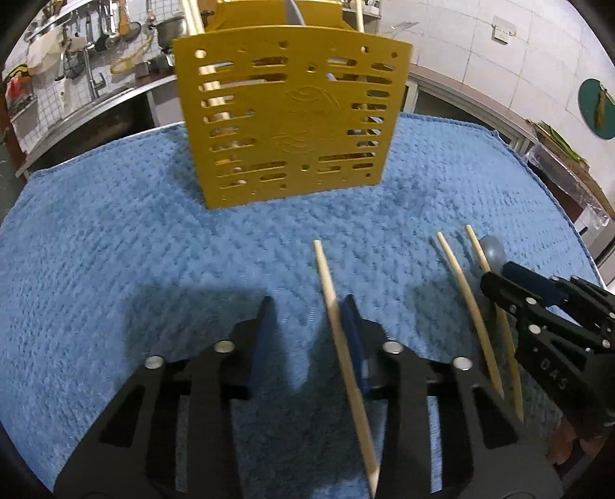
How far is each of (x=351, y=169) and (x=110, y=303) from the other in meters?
0.21

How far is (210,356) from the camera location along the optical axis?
0.234ft

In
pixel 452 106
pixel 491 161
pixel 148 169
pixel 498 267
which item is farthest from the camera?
pixel 452 106

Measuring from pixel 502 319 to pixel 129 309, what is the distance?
256mm

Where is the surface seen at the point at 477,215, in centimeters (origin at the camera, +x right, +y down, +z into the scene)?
(17.1, -3.0, 19.3)

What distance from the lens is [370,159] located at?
0.18 meters

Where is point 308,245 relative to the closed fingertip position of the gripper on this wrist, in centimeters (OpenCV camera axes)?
(0.1, -3.5, 2.6)

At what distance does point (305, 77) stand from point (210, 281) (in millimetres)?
136

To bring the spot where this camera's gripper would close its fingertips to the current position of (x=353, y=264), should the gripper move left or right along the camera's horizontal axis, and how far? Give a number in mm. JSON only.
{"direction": "right", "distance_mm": 30}

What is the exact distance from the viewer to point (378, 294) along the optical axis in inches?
5.40

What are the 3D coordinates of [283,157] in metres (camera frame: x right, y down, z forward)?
(-0.017, -0.061, 0.157)

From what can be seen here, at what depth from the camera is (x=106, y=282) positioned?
12.5cm

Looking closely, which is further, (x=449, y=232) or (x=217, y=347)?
(x=449, y=232)

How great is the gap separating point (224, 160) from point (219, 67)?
0.06 meters

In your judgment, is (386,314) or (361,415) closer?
(361,415)

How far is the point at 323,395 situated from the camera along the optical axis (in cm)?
10.0

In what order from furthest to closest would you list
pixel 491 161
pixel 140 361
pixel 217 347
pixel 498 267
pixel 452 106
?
1. pixel 452 106
2. pixel 491 161
3. pixel 498 267
4. pixel 140 361
5. pixel 217 347

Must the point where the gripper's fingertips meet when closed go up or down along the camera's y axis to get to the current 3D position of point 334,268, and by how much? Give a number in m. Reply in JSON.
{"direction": "up", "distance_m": 0.020}

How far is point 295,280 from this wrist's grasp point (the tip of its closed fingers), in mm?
19

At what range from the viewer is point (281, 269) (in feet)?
0.47

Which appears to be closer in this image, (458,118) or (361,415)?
(361,415)

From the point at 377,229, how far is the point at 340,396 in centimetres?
11.6

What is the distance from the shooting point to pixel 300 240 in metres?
0.16

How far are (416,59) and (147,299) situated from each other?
69.01 inches

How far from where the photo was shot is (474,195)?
0.21 m

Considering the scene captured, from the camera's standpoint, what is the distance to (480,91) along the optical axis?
89.6cm

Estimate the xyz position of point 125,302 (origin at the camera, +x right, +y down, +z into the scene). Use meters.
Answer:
(-0.120, 0.038, 0.119)
